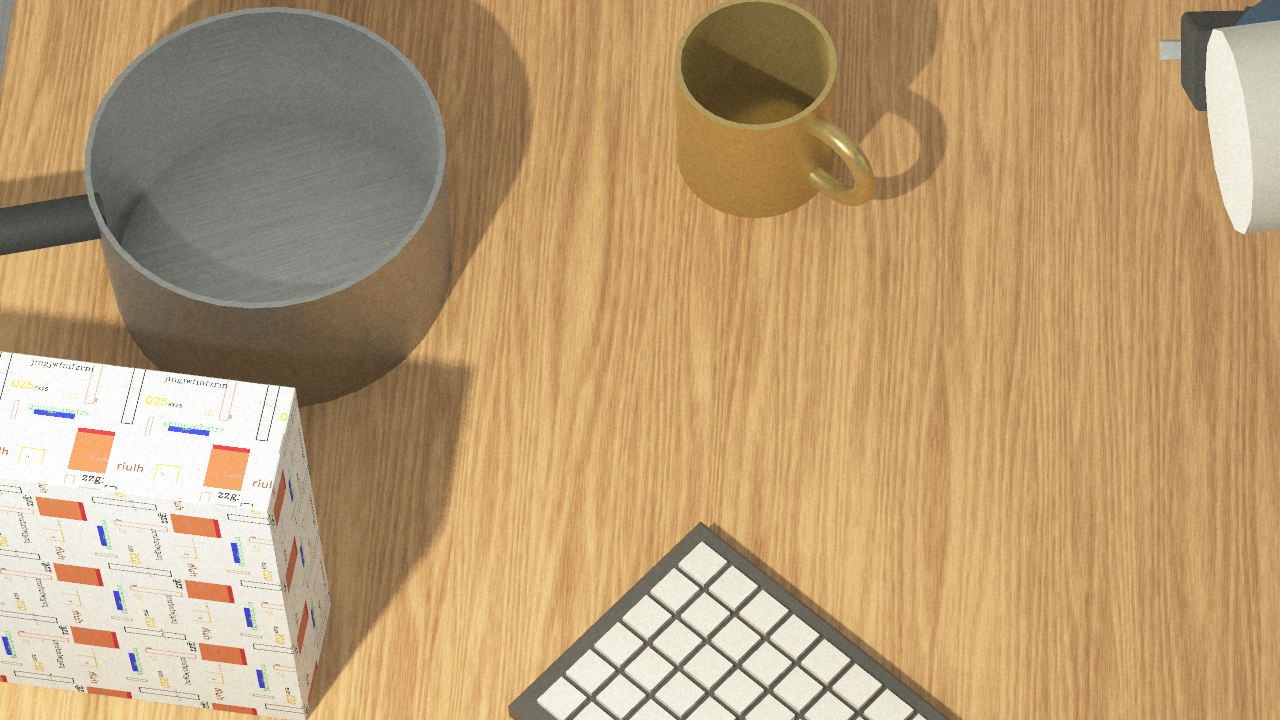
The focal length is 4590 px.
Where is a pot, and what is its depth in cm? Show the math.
Location: (265, 202)
Edges: (110, 88), (434, 321)
Size in the image = √((434 − 110)² + (321 − 88)²) = 399 px
Physical size ≈ 19.0 cm
Depth = focal length × physical size ÷ size in the image = 4590 × 19.0 ÷ 399 = 218.6 cm
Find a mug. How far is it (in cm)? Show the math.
Location: (762, 111)
Edges: (676, 118), (835, 97)
Size in the image = √((835 − 676)² + (118 − 97)²) = 160 px
Physical size ≈ 7.7 cm
Depth = focal length × physical size ÷ size in the image = 4590 × 7.7 ÷ 160 = 220.9 cm
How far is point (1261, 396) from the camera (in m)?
2.181
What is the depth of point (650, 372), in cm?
219.5
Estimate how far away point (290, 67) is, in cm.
223.0
